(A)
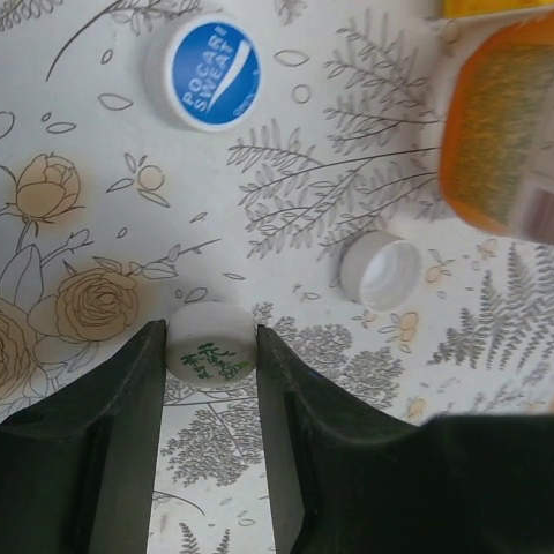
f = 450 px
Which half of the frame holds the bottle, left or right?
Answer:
Right.
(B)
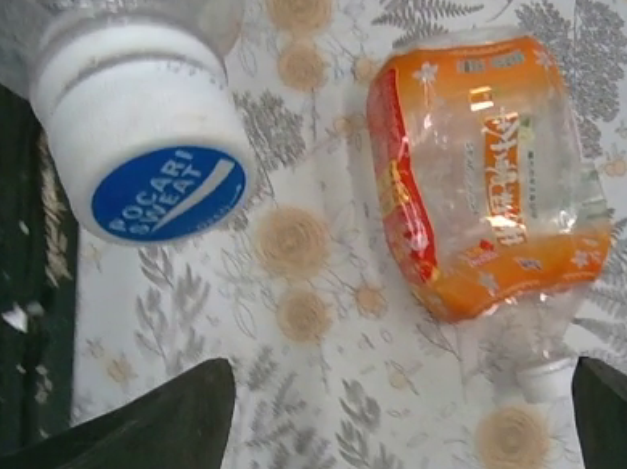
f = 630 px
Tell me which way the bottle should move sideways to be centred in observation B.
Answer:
Left.
